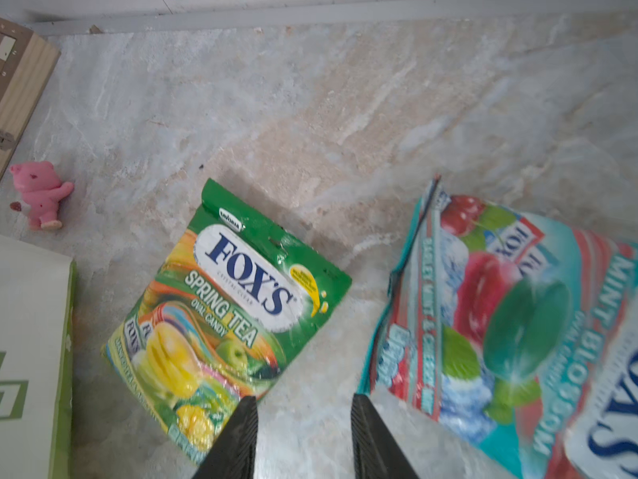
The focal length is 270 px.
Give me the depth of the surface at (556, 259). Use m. approx. 0.140 meters
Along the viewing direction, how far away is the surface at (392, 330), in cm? approx. 15.0 centimeters
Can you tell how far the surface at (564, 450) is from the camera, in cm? approx. 13.3 centimeters
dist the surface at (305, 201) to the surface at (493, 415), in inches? approx. 6.6 inches
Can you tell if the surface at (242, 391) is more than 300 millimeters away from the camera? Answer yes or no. no
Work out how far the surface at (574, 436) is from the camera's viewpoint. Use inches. approx. 5.2 inches
